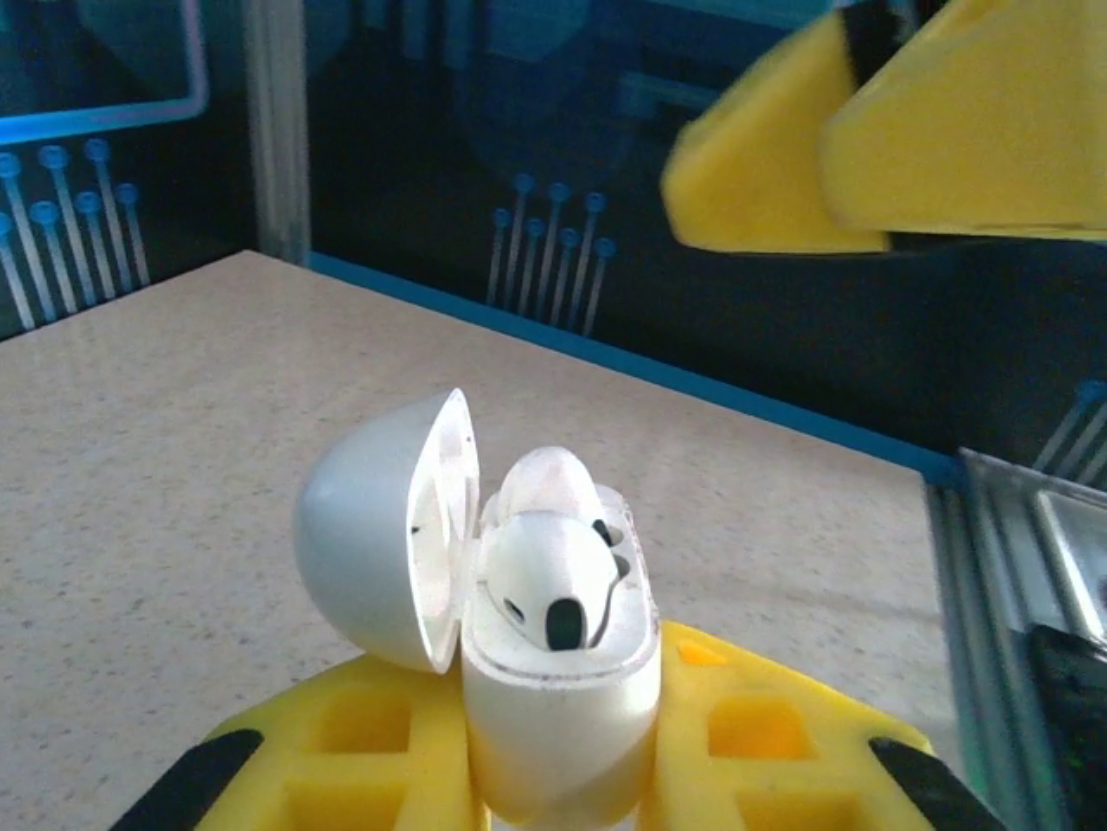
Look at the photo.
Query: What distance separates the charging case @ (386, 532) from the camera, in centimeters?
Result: Around 6 cm.
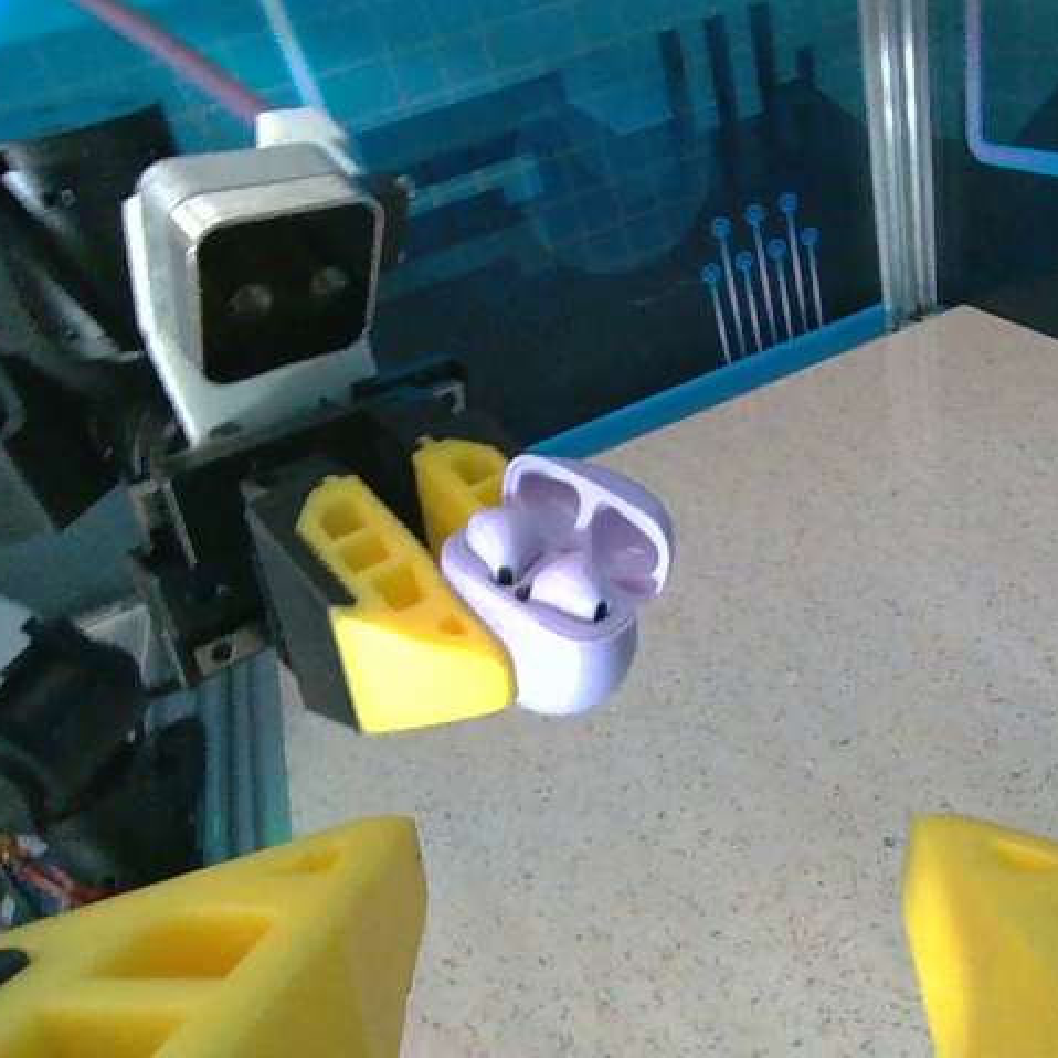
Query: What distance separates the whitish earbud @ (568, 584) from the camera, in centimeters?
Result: Around 17 cm.
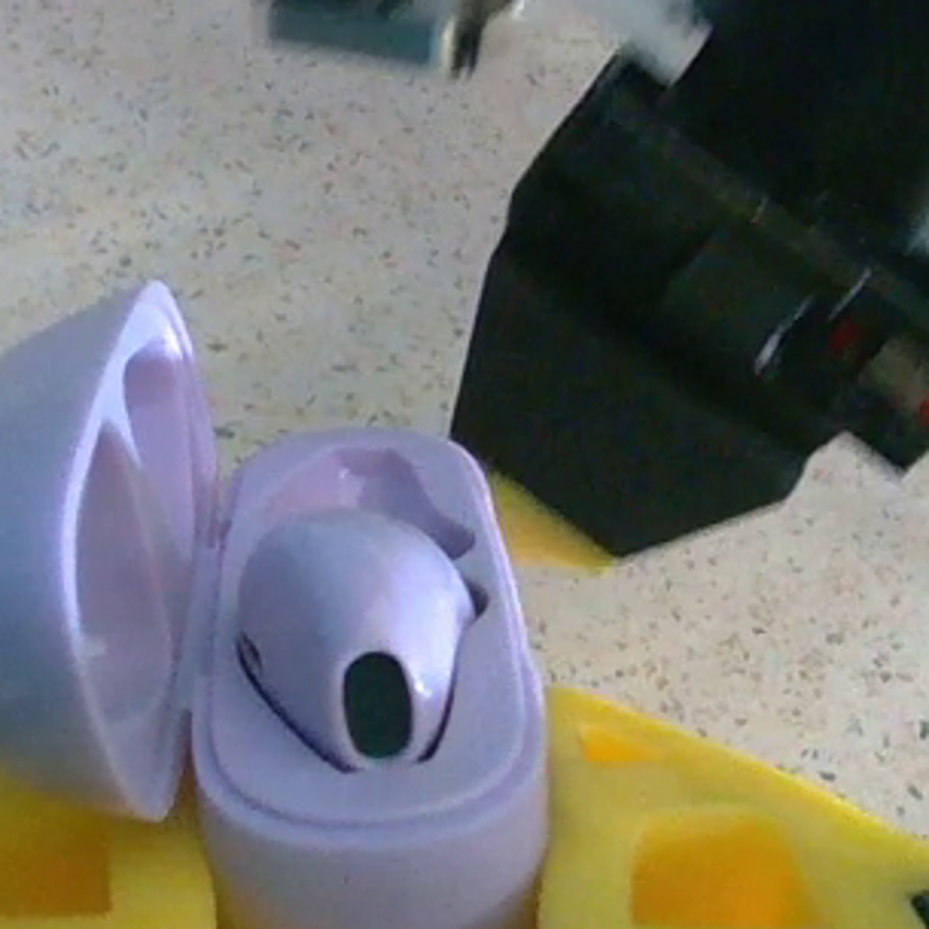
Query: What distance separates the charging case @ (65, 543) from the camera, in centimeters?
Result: Around 6 cm.
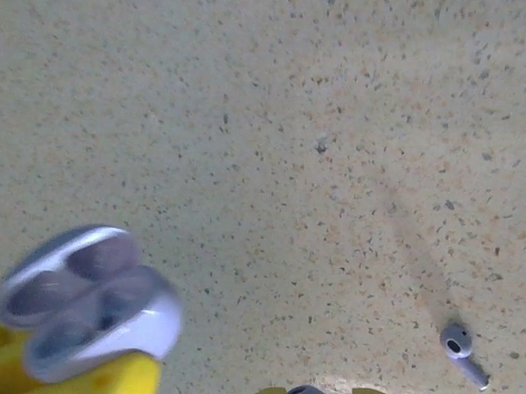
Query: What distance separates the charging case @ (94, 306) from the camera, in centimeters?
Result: Around 14 cm.
